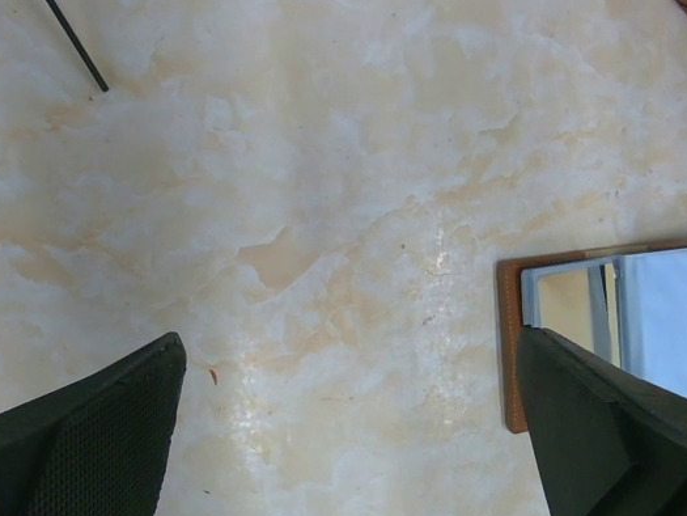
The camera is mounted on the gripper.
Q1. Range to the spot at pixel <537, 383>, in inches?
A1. ~5.0 inches

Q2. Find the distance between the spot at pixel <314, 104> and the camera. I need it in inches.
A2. ~11.8 inches

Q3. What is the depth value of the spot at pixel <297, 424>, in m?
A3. ~0.307 meters

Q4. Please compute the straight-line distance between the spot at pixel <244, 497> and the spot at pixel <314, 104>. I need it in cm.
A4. ~21.3 centimeters

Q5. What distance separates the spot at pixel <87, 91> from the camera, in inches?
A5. ~10.8 inches

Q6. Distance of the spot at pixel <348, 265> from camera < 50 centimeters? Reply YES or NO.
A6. YES

